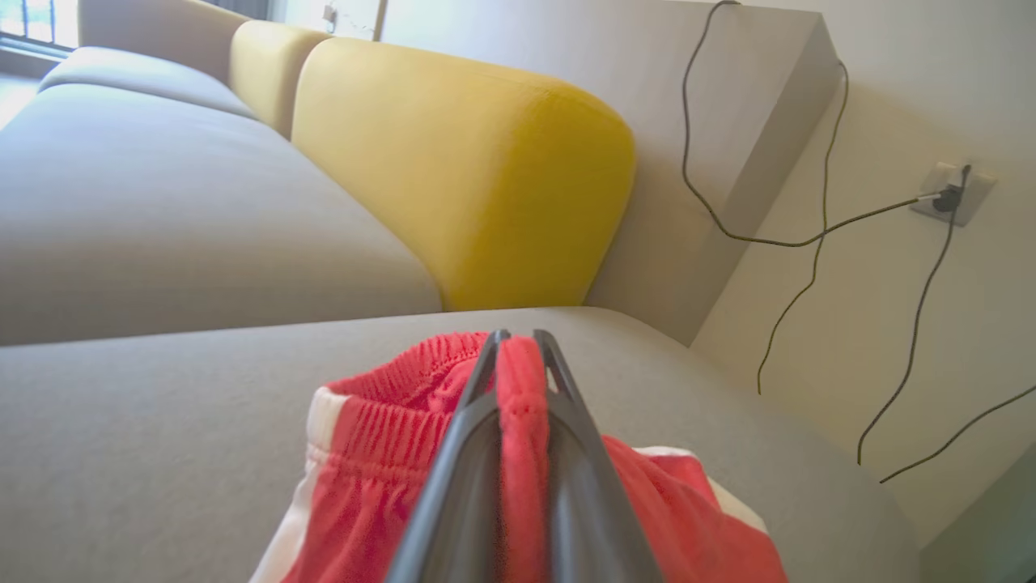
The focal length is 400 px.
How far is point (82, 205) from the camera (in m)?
0.423
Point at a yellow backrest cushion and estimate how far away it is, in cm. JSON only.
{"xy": [476, 151], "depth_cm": 63.5}
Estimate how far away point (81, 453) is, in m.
0.177
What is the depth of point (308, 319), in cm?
49.0
